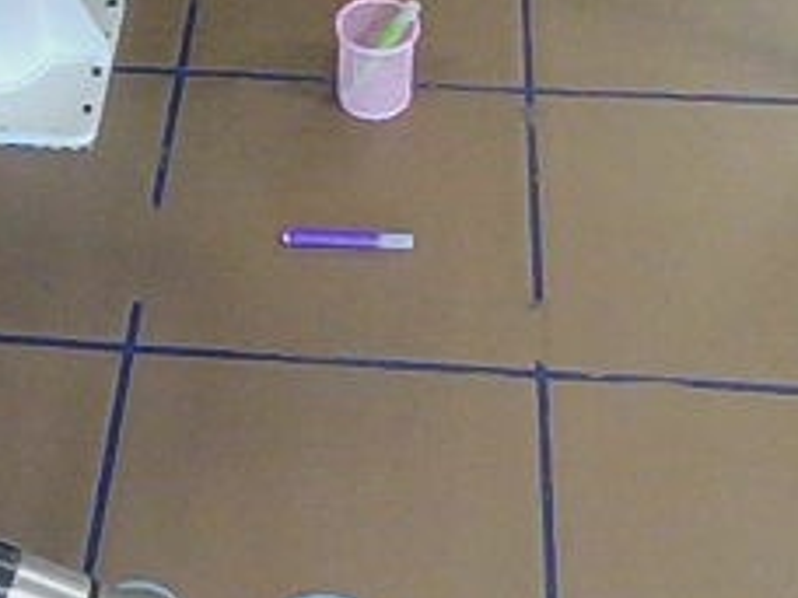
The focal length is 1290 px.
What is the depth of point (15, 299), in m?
1.290
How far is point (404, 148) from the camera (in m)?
1.410
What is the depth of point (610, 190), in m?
1.382
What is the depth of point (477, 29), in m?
1.524
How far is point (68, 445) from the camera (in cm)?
118.9
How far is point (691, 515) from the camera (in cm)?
115.0
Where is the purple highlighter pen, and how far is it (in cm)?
(358, 239), 132.7 cm
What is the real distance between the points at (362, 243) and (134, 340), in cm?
25.6
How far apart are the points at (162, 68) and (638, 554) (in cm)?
77.4
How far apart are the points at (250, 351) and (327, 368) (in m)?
0.078
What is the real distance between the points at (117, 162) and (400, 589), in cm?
58.3
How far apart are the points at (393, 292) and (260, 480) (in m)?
0.259
